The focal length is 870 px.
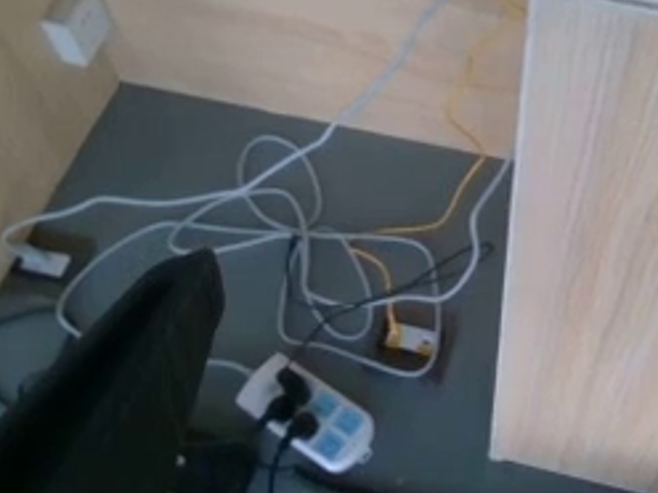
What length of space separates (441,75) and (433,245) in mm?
218

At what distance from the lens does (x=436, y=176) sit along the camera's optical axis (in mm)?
1215

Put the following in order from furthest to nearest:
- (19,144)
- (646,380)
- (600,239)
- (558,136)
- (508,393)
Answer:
1. (19,144)
2. (508,393)
3. (646,380)
4. (600,239)
5. (558,136)

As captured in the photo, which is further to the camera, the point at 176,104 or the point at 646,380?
the point at 176,104

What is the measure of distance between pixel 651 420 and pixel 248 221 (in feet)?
2.045

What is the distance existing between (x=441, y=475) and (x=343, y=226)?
358mm

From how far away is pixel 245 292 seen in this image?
3.860 feet

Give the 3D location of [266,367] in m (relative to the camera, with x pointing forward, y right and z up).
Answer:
(1.088, -0.070, -0.145)

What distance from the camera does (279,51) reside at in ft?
3.931

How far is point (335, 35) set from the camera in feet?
3.735

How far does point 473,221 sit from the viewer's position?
1.178 meters

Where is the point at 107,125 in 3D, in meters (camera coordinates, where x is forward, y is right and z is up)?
(1.316, -0.295, 0.165)

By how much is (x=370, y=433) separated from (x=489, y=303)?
8.99 inches

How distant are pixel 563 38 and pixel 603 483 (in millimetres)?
705

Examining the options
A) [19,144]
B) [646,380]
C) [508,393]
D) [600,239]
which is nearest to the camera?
[600,239]

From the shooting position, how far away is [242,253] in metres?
1.192

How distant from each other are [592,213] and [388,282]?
60.6 centimetres

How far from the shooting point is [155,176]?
4.160 feet

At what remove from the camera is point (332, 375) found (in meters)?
1.099

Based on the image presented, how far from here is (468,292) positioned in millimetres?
1129

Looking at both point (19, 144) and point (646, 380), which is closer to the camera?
point (646, 380)

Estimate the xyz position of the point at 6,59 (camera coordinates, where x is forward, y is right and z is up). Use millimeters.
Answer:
(1159, -371, 220)

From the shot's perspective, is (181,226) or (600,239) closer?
(600,239)
